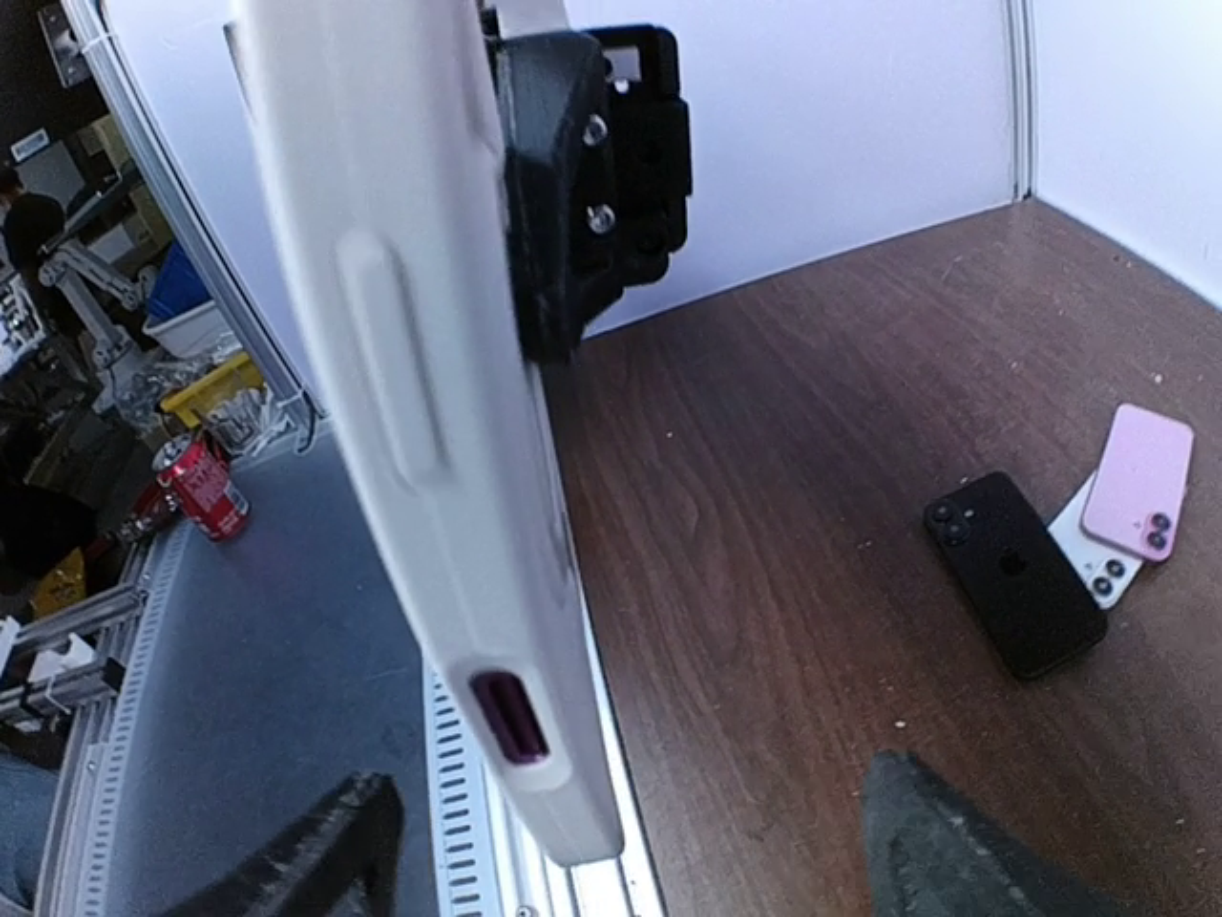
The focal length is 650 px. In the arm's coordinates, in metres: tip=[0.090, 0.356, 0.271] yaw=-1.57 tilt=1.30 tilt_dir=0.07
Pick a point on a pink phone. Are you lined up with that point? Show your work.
Pink phone: pixel (1135, 501)
Spot straight below the gripper: (630, 801)
Gap right in the image ≈ 0.300 m
Gap up in the image ≈ 0.210 m
Image right, in the arm's axes = (cos(yaw), sin(yaw)) = (cos(-1.57), sin(-1.57)) = (0.001, -1.000)
Image up, in the arm's axes = (-sin(yaw), cos(yaw)) = (1.000, 0.001)
Move = gap right × image right + gap up × image up = 0.300 × (0.001, -1.000) + 0.210 × (1.000, 0.001) = (0.210, -0.300) m
Goal = tip + move = (0.090, 0.356) + (0.210, -0.300) = (0.300, 0.056) m
Length of the move = √(0.210² + (-0.300)²) = 0.366 m
Lined up (within 0.02 m)? 0.366 ≥ 0.02, so no
